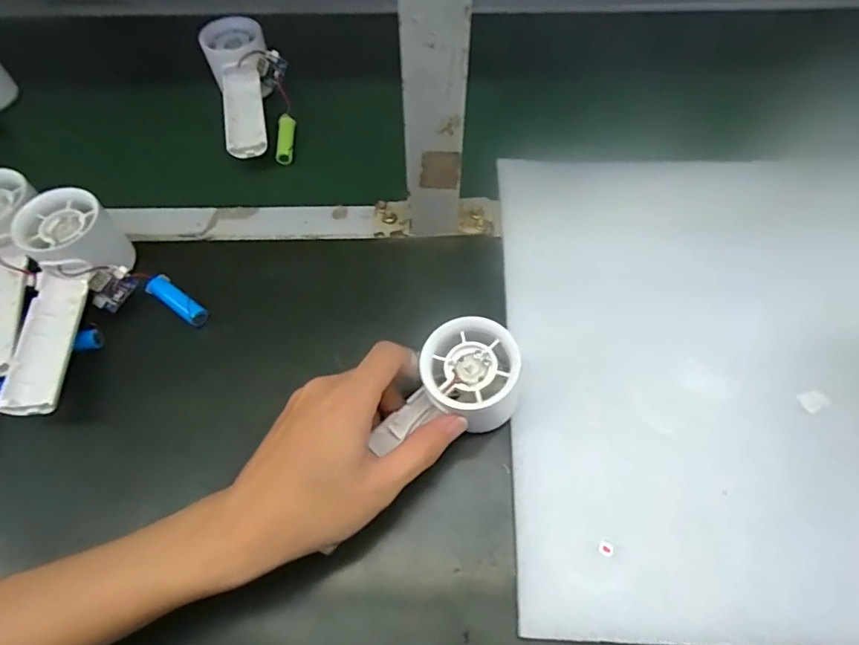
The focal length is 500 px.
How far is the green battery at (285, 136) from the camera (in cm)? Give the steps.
Edge pixels: (287, 113), (283, 165)
Actual span ≈ 4.9 cm
Apparent span = √((287 - 283)² + (165 - 113)²) = 52 px
Distance = focal length · actual span / apparent span = 500 · 4.9 / 52 = 47.1 cm
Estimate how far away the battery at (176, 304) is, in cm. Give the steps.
Edge pixels: (149, 279), (205, 322)
Actual span ≈ 5.2 cm
Apparent span = √((205 - 149)² + (322 - 279)²) = 71 px
Distance = focal length · actual span / apparent span = 500 · 5.2 / 71 = 36.6 cm
